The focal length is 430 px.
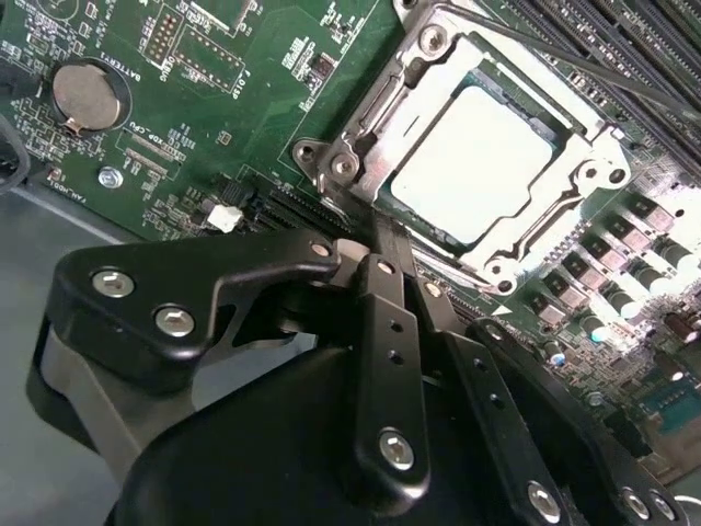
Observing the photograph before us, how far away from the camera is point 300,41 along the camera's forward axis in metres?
0.134

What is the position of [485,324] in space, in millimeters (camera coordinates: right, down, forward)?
(38, 18, 120)

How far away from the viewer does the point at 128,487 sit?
0.172 feet

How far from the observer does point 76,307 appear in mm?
66

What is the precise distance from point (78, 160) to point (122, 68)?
38mm

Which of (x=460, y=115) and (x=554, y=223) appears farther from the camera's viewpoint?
(x=554, y=223)

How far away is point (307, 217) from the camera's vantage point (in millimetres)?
159

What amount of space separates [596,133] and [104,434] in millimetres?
162

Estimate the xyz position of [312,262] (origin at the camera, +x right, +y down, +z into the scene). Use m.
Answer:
(-0.009, 0.000, 0.105)

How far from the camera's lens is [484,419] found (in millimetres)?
76

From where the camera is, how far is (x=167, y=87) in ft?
0.460

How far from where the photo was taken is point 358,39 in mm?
134

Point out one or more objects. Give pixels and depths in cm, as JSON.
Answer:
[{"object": "motherboard", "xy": [219, 100], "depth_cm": 14.3}, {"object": "cpu", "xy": [477, 158], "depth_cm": 14.4}]

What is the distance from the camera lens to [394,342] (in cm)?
8.7

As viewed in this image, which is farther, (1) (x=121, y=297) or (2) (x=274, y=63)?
(2) (x=274, y=63)

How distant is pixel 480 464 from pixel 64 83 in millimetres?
155

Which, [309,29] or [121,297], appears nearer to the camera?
[121,297]

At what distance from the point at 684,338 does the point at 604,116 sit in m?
0.102
